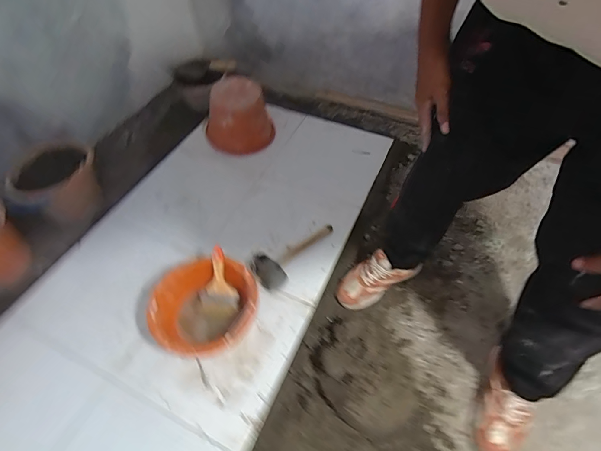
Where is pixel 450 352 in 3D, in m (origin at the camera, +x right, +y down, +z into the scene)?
(0.412, 0.350, 0.927)

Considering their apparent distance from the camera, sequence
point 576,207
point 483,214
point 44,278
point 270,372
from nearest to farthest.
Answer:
point 576,207 < point 270,372 < point 44,278 < point 483,214

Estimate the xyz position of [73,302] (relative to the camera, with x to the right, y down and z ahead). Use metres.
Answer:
(-0.660, 0.225, 0.983)

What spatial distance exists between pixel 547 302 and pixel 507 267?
56.3cm

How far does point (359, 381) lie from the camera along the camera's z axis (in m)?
0.743

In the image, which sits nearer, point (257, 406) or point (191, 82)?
point (257, 406)

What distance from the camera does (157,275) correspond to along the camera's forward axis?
105.5 cm

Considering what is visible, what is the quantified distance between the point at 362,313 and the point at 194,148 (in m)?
0.893

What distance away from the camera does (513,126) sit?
1.879ft

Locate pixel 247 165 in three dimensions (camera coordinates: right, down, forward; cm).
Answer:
(-20.6, -23.2, 131.8)

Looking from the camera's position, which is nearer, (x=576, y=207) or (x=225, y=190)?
(x=576, y=207)

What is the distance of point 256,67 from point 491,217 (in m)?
1.304

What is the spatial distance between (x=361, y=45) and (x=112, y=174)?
1.203 meters

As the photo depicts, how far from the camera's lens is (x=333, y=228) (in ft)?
3.704

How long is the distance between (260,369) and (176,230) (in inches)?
21.09

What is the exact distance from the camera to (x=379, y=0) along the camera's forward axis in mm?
1379

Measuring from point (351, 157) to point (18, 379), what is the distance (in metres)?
1.240

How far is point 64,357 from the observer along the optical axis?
35.64 inches

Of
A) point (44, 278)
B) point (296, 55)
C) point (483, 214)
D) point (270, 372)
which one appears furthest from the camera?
point (296, 55)

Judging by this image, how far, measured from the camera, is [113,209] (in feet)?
3.825

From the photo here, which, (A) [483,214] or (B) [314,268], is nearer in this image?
(B) [314,268]

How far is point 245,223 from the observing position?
3.841ft

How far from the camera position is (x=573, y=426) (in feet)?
2.733
